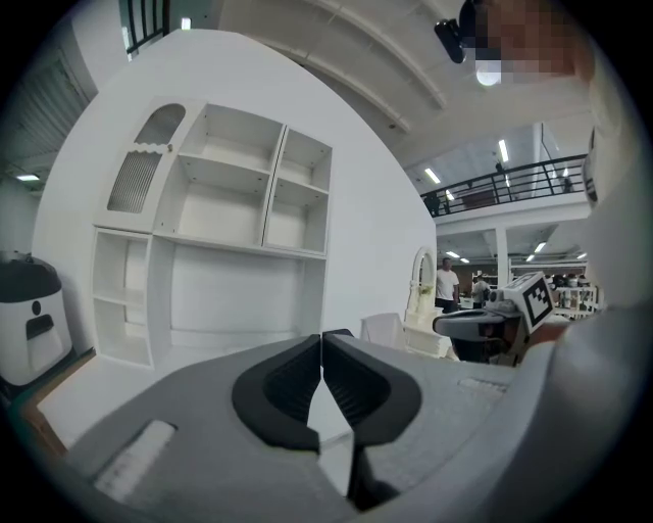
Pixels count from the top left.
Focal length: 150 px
Input: Which is nearer in depth, pixel (x=284, y=186) or pixel (x=382, y=189)? Reply in plain English.
Output: Pixel (x=284, y=186), by the look of it.
Input: What's the spatial distance between pixel (x=306, y=134) and pixel (x=307, y=271)? Reply in plain English.
Output: Just about 76.3 centimetres.
Input: Which sits further from the lens, pixel (x=307, y=271) or pixel (x=429, y=319)? Reply in plain English.
Output: Pixel (x=429, y=319), it's more distant.
Input: Which lies at a shorter distance from the camera: pixel (x=299, y=182) or pixel (x=251, y=303)? Reply in plain English.
Output: Pixel (x=299, y=182) is nearer.
Input: Work out how far pixel (x=251, y=303) is from pixel (x=284, y=186). Reply in plain English.
Output: They're about 62.6 centimetres apart.
Input: Along the viewing direction, how far away is pixel (x=306, y=134)? Reply in plain English.
Output: About 68.6 centimetres from the camera.
Input: Estimate the true distance between pixel (x=429, y=319) and pixel (x=382, y=189). Reply in plain English.
Output: Roughly 148.9 centimetres in a straight line.
